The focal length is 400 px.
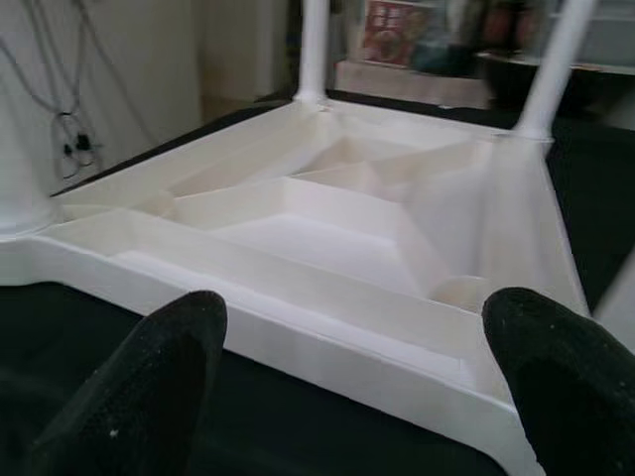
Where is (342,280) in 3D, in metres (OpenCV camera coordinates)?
(0.012, 0.021, 0.195)

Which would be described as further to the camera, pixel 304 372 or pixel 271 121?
pixel 271 121

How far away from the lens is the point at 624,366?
0.06m

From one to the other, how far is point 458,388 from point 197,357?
10.2cm

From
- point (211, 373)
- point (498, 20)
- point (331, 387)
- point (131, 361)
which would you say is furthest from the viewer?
point (498, 20)

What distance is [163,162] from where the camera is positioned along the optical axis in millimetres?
299

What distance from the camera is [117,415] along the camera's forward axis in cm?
6.0

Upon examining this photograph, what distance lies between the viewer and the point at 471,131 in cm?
46.8

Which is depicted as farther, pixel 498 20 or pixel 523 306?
pixel 498 20

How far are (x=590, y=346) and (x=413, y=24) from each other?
126.4 centimetres

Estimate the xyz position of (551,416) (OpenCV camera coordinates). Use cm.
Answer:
(4.4, 3.4, 7.5)

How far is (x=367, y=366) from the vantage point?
0.526 ft

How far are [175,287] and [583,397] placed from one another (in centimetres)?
17.2

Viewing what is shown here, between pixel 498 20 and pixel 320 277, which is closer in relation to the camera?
pixel 320 277

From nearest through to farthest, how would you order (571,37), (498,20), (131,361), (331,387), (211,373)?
1. (131,361)
2. (211,373)
3. (331,387)
4. (571,37)
5. (498,20)

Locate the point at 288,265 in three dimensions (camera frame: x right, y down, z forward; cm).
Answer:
(-1.5, 1.4, 20.5)

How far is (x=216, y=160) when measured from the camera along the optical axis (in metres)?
0.34

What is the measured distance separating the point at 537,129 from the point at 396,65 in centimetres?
83.5

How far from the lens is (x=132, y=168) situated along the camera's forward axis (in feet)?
0.91

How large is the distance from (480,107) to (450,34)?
22.2cm

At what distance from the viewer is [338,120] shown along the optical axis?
509 mm

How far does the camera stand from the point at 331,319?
7.63 inches

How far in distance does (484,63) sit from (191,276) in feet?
3.16
